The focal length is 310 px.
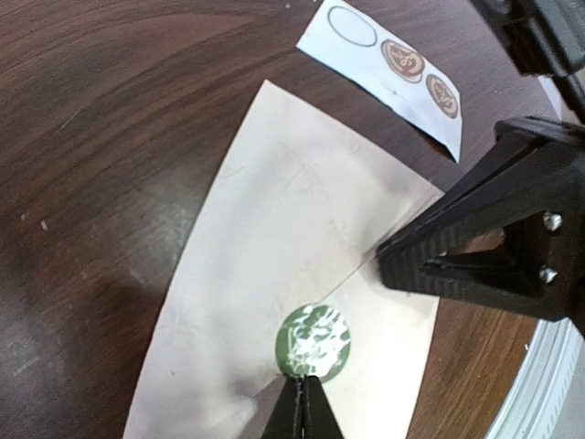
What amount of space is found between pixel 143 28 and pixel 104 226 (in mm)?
82

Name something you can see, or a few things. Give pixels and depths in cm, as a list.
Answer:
- round green sticker [311,343]: 10.0 cm
- white sticker strip [384,64]: 15.3 cm
- envelope [275,230]: 10.5 cm

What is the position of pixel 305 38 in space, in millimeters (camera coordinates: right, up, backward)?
(3, 93, -132)

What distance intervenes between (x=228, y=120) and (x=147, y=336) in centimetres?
7.9

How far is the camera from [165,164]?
0.093m

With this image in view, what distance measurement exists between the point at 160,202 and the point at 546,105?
50.6 centimetres

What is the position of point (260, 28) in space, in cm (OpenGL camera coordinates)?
(-1.8, 9.3, -12.2)

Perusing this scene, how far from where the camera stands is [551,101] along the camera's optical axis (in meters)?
0.371

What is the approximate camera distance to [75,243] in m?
0.076

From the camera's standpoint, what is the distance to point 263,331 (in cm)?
9.6

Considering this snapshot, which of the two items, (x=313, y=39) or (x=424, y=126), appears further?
(x=424, y=126)

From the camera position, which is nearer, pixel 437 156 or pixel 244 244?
pixel 244 244

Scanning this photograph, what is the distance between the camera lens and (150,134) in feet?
0.302

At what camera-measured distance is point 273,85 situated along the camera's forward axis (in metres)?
0.118

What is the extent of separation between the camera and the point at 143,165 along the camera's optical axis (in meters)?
0.090

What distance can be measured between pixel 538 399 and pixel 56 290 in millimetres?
317

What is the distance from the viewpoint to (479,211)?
0.276 feet
